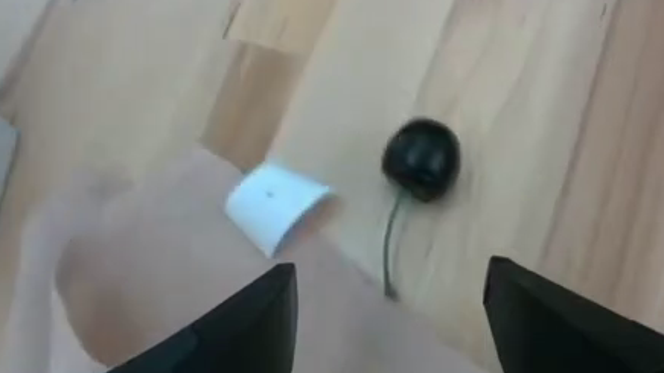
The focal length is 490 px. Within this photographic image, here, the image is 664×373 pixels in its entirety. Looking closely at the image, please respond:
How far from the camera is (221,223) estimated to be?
0.17 metres

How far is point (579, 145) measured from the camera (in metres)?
0.15

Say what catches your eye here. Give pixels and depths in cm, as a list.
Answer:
- dark cherry [422,157]: 15.1 cm

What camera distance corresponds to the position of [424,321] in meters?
0.15

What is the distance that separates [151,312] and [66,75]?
112 mm

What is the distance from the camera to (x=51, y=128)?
0.669 ft

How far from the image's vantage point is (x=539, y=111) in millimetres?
162

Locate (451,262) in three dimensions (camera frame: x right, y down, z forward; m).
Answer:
(0.037, 0.024, 0.153)

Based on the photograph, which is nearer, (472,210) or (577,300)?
(577,300)

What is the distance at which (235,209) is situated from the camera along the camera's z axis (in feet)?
0.57

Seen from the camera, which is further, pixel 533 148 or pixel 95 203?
pixel 95 203

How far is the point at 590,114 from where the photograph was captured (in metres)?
0.16

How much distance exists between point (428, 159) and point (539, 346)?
0.258 feet

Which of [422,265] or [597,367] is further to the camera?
[422,265]

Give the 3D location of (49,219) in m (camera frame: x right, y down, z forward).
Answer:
(-0.108, 0.013, 0.190)

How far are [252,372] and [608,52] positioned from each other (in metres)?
0.16

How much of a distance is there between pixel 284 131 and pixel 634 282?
0.12 meters

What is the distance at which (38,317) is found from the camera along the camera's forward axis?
0.579ft
